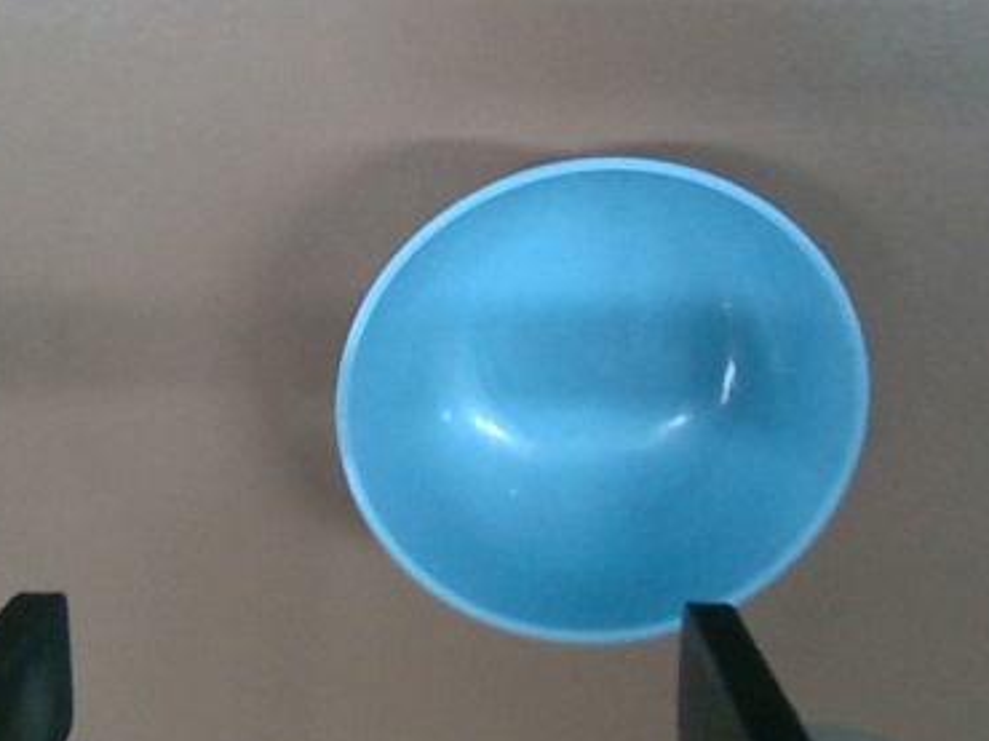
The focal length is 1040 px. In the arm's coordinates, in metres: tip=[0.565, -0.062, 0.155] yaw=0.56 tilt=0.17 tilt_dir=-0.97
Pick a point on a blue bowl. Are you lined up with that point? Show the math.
Blue bowl: at (602, 375)
Where the gripper would land: (401, 364)
Gap right in the picture: about 0.061 m
Gap up in the picture: about -0.012 m
Picture right, in the arm's axes = (cos(yaw), sin(yaw)) = (cos(0.56), sin(0.56)) = (0.847, 0.531)
Picture up, in the arm's axes = (-sin(yaw), cos(yaw)) = (-0.531, 0.847)
Move = gap right * picture right + gap up * picture up = 0.061 * (0.847, 0.531) + (-0.012) * (-0.531, 0.847) = (0.058, 0.022) m
Goal = tip + move = (0.565, -0.062) + (0.058, 0.022) = (0.623, -0.040) m
Distance to move = sqrt(0.058^2 + 0.022^2) = 0.062 m
Lined up (within 0.02 m)? 0.062 >= 0.02, so no
